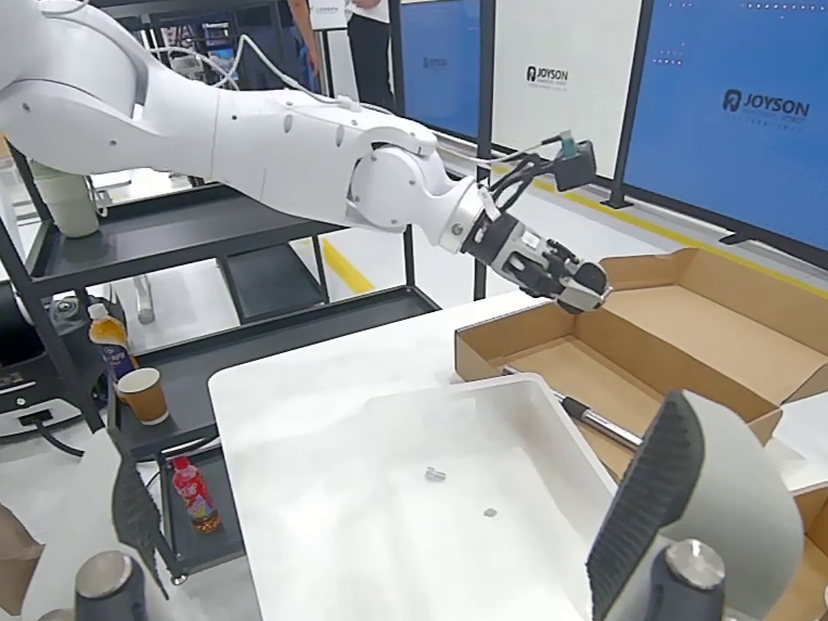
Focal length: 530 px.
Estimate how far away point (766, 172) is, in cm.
215.4
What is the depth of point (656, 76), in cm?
250.8
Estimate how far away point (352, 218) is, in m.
0.538
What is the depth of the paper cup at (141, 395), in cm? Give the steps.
Real size ≈ 11.4 cm
Endpoints: (135, 371), (148, 423)
Apparent size = √((148 − 135)² + (423 − 371)²) = 54 px
Depth = focal length × real size ÷ apparent size = 530 × 11.4 ÷ 54 = 111.9 cm
